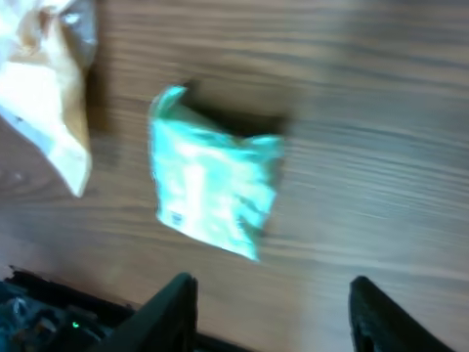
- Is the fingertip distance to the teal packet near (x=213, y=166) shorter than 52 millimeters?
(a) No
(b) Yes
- (a)
